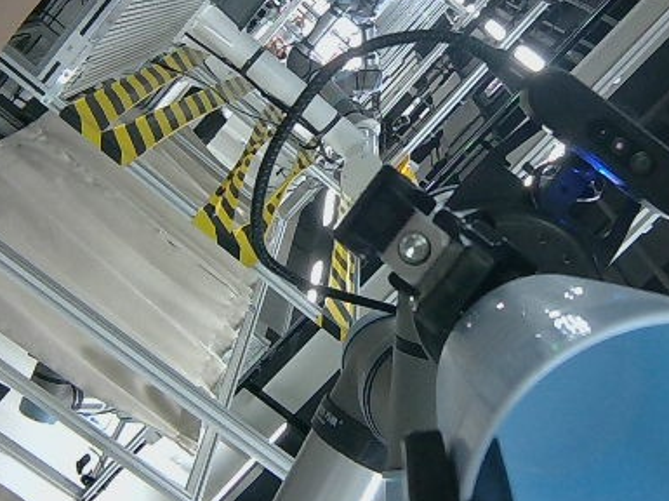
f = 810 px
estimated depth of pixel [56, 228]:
279 centimeters
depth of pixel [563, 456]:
22 centimeters
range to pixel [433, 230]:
23 centimeters
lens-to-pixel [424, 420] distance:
44 centimeters
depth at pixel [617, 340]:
21 centimeters
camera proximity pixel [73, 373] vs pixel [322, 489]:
Pixel [322, 489]
